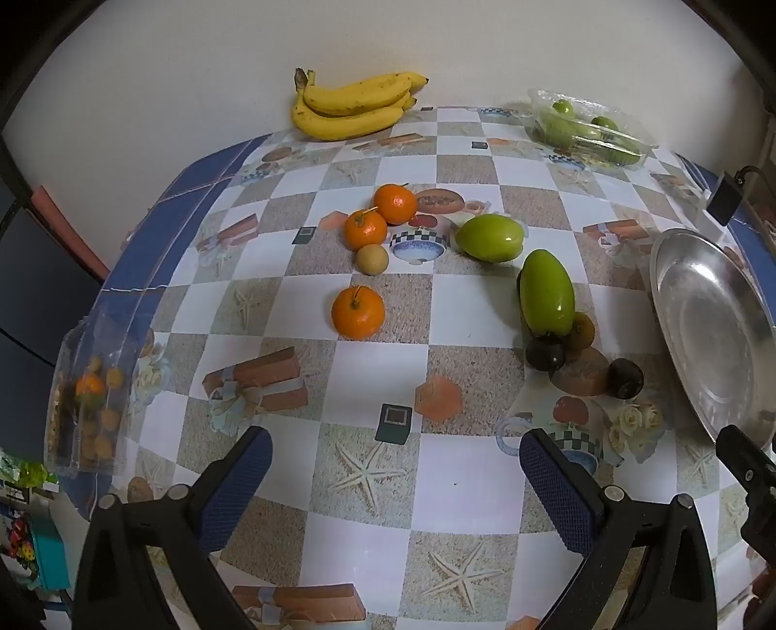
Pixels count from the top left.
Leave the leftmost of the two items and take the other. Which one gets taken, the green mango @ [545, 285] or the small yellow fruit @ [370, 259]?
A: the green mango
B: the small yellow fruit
A
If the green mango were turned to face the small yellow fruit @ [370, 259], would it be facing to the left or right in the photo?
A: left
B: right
A
